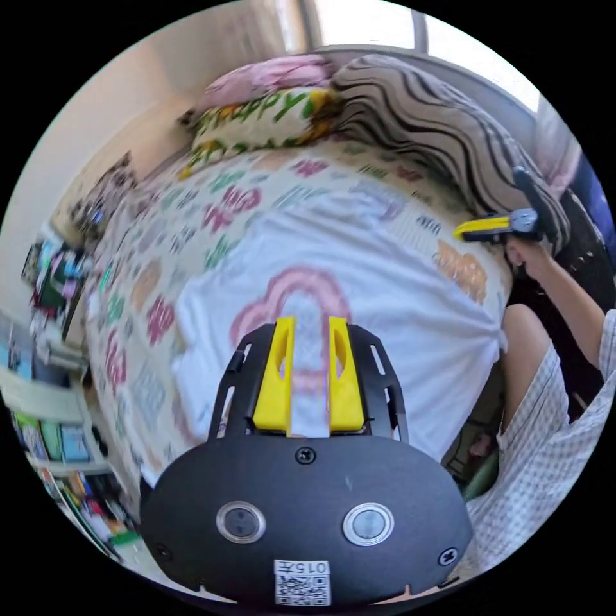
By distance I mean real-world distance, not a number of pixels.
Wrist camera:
[INFO] direct distance the spot at x=371, y=235–the spot at x=167, y=423: 0.702 m.
[INFO] direct distance the spot at x=391, y=229–the spot at x=315, y=387: 0.419 m.
[INFO] direct distance the spot at x=251, y=284–the spot at x=274, y=181: 0.421 m.
[INFO] the spot at x=251, y=284 camera depth: 0.397 m.
[INFO] measured depth of the spot at x=274, y=181: 0.529 m.
